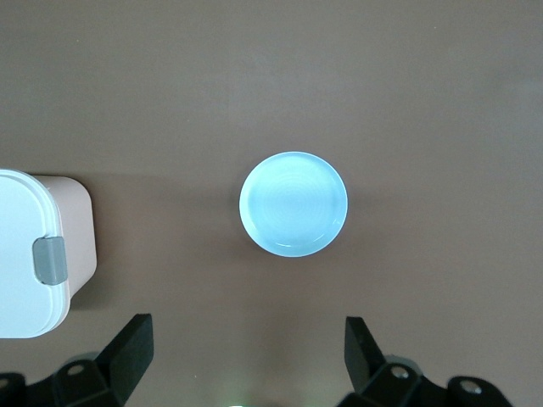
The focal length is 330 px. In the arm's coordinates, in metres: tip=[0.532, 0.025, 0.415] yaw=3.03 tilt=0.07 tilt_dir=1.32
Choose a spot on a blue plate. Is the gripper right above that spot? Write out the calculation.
Blue plate: at (294, 204)
Spot straight below the gripper: (267, 195)
Offset right in the image ≈ 0.048 m
Offset up in the image ≈ -0.017 m
Image right, in the arm's axes = (cos(yaw), sin(yaw)) = (cos(3.03), sin(3.03)) = (-0.994, 0.111)
Image up, in the arm's axes = (-sin(yaw), cos(yaw)) = (-0.111, -0.994)
Move = offset right · image right + offset up · image up = 0.048 · (-0.994, 0.111) + (-0.017) · (-0.111, -0.994) = (-0.046, 0.022) m
New position = tip + move = (0.532, 0.025) + (-0.046, 0.022) = (0.486, 0.047) m
Distance to move = √((-0.046)² + 0.022²) = 0.051 m
Lined up (within 0.02 m)? 0.051 ≥ 0.02, so no
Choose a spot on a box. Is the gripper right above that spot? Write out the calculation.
Box: at (38, 255)
Spot straight below the gripper: (267, 195)
Offset right in the image ≈ -0.298 m
Offset up in the image ≈ -0.052 m
Image right, in the arm's axes = (cos(yaw), sin(yaw)) = (cos(3.03), sin(3.03)) = (-0.994, 0.111)
Image up, in the arm's axes = (-sin(yaw), cos(yaw)) = (-0.111, -0.994)
Move = offset right · image right + offset up · image up = -0.298 · (-0.994, 0.111) + (-0.052) · (-0.111, -0.994) = (0.302, 0.019) m
New position = tip + move = (0.532, 0.025) + (0.302, 0.019) = (0.834, 0.044) m
Distance to move = √(0.302² + 0.019²) = 0.303 m
Lined up (within 0.02 m)? 0.303 ≥ 0.02, so no
